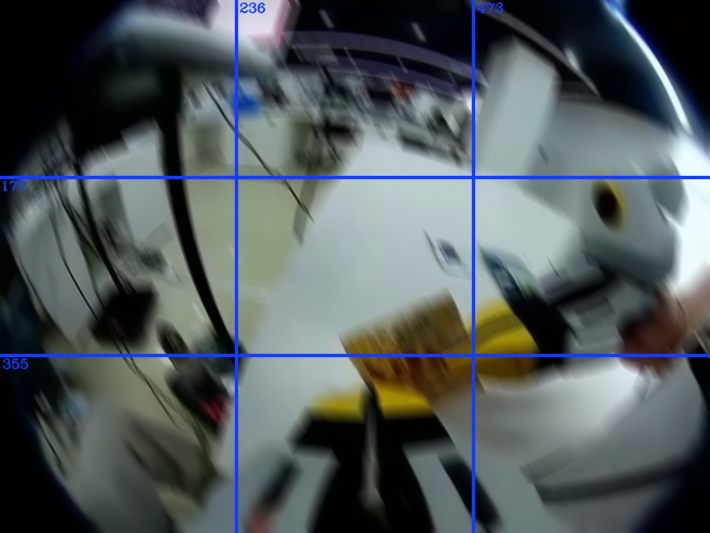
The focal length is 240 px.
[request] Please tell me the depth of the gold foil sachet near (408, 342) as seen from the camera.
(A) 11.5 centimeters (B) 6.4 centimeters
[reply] (A) 11.5 centimeters
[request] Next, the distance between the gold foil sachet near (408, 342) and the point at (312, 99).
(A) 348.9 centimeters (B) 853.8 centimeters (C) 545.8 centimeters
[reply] (C) 545.8 centimeters
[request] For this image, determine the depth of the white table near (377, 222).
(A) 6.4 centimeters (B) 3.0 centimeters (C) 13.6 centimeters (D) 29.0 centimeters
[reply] (D) 29.0 centimeters
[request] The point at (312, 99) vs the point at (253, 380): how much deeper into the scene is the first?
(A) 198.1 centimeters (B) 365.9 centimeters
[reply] (B) 365.9 centimeters
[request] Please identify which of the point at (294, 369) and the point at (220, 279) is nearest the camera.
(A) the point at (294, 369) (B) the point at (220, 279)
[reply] (A) the point at (294, 369)
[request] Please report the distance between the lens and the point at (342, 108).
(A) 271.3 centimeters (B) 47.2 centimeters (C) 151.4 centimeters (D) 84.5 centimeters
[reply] (A) 271.3 centimeters
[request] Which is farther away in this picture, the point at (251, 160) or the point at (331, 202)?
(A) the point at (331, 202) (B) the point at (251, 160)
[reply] (B) the point at (251, 160)
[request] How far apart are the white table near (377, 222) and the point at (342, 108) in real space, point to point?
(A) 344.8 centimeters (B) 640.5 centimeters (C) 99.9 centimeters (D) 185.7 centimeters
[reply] (A) 344.8 centimeters
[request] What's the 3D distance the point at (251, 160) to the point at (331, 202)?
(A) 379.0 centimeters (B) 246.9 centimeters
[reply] (B) 246.9 centimeters
